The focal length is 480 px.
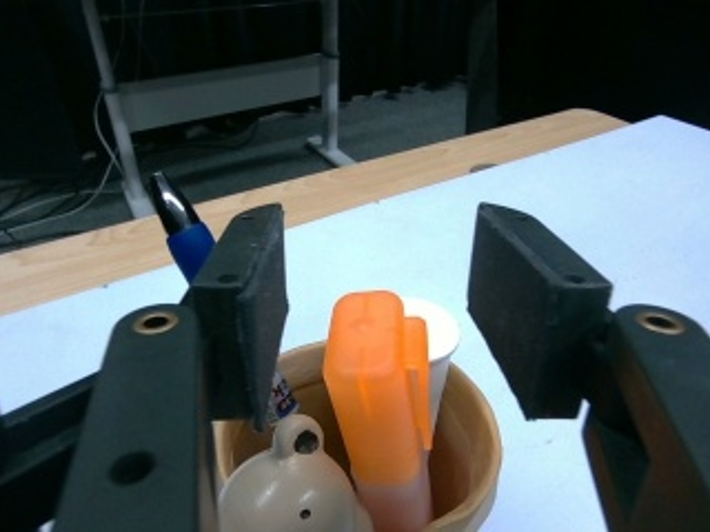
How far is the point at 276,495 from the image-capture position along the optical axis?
0.295ft

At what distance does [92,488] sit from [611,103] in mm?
1267

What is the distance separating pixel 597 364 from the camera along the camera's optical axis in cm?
7.7

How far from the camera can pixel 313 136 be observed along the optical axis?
2.09 m

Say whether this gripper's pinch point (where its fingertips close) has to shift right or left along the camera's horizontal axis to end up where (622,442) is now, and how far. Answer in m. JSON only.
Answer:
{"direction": "right", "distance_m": 0.032}

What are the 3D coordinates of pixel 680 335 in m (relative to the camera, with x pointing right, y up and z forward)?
(0.047, -0.010, 0.070)

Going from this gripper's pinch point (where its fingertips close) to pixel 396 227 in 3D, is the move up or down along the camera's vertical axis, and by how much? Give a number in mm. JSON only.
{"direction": "up", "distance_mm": 30}

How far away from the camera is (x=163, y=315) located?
76mm

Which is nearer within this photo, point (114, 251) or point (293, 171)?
point (114, 251)

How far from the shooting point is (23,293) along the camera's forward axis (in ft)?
1.01

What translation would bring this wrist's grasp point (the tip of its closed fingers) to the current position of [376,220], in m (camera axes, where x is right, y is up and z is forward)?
(0.008, 0.036, 0.247)

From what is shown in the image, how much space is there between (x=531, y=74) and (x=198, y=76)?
1038 millimetres

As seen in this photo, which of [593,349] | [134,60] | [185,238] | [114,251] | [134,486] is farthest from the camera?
[134,60]

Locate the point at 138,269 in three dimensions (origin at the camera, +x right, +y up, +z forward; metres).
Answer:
(-0.149, -0.002, 0.329)

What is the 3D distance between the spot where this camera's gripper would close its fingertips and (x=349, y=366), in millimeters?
29

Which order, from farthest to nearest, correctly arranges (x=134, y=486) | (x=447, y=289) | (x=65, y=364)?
(x=447, y=289)
(x=65, y=364)
(x=134, y=486)

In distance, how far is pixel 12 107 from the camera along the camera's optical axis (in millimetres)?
1427

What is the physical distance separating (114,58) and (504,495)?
70.61 inches

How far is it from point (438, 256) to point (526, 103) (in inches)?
46.56

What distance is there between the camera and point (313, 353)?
0.15 meters

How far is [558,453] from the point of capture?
212 mm

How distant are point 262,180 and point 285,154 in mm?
241

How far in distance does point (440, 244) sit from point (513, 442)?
0.501 feet

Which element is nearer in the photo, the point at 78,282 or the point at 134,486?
the point at 134,486

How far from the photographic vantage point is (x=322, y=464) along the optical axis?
0.10 m

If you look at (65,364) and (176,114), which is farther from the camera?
(176,114)

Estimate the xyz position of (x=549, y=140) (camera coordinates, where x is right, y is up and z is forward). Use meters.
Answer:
(0.209, 0.135, 0.522)
